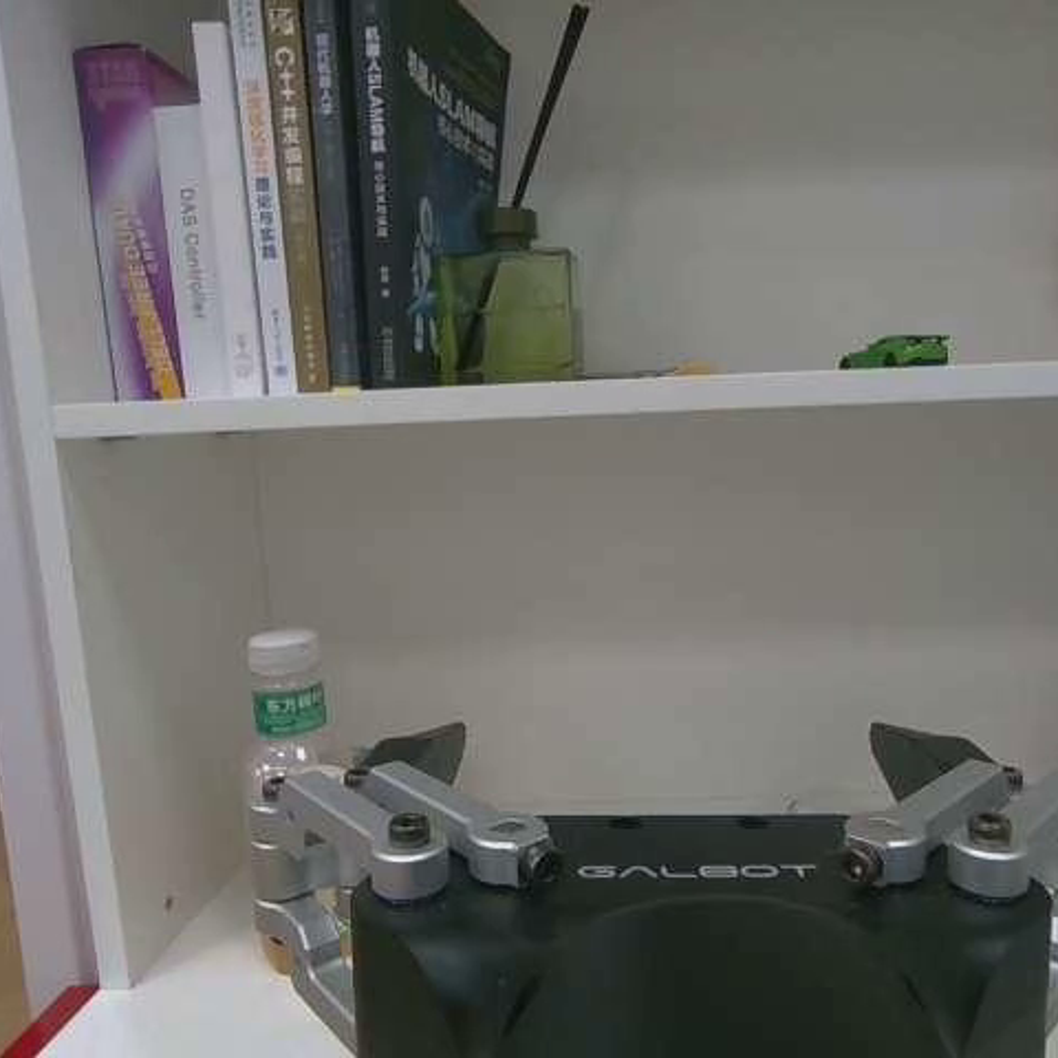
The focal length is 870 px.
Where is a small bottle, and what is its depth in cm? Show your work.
Location: (505, 303)
Opposite edges: (438, 298), (574, 291)
Size in pixels = sqrt((574 - 438)^2 + (298 - 291)^2) = 136 px
Real size ≈ 9.0 cm
Distance = focal length * real size / size in pixels = 870 * 9.0 / 136 = 57.6 cm
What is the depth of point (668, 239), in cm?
67.7
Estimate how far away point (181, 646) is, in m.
0.590
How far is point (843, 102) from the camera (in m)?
0.658
